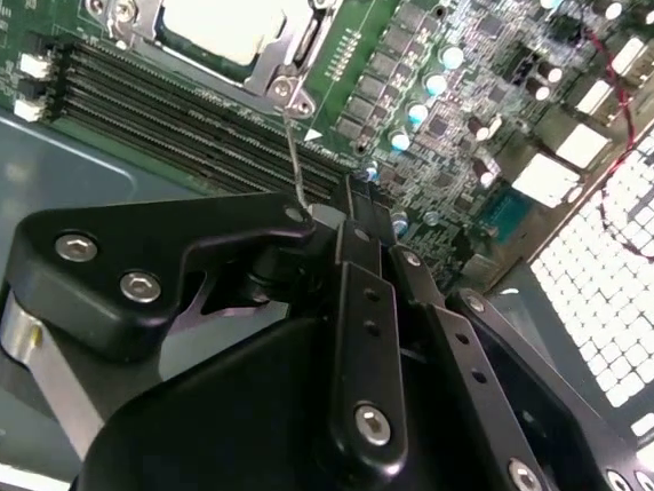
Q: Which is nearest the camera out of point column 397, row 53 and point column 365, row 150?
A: Point column 397, row 53
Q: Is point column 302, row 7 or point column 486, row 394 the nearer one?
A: Point column 486, row 394
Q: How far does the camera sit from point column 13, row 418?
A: 10.6 cm
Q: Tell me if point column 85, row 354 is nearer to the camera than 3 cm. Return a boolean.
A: False
